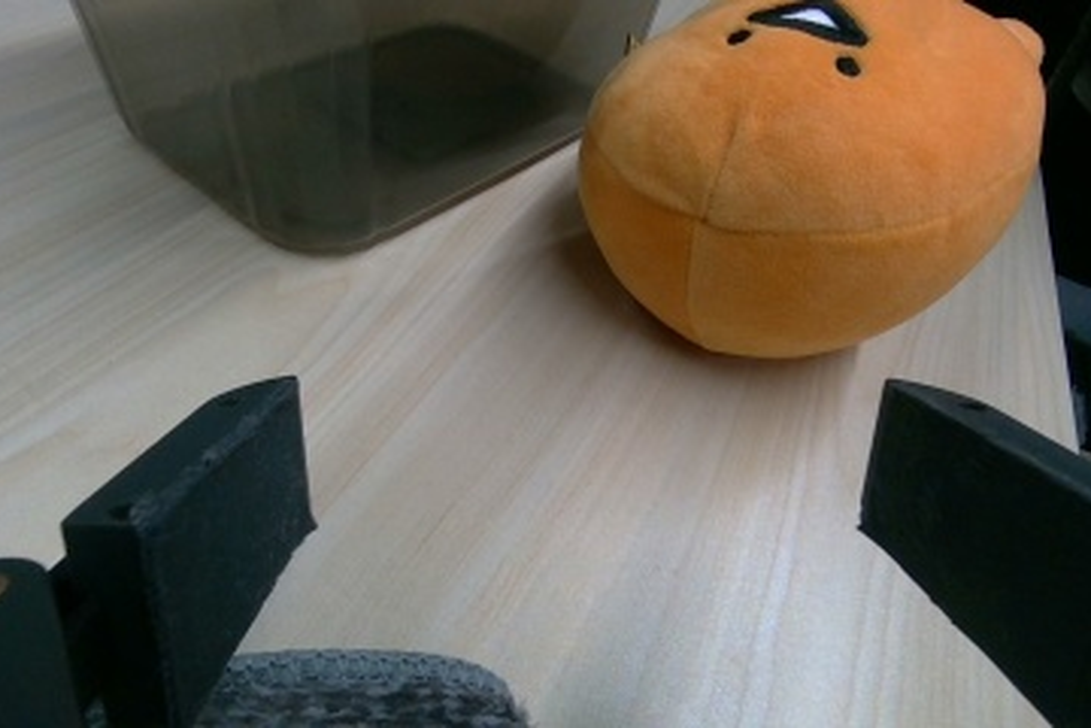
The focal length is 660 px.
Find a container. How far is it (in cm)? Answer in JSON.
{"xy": [337, 113], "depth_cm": 18.3}
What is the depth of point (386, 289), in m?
0.217
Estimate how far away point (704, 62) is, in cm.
15.8
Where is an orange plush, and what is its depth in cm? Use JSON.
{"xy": [810, 144], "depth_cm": 14.7}
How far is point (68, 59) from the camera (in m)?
0.284
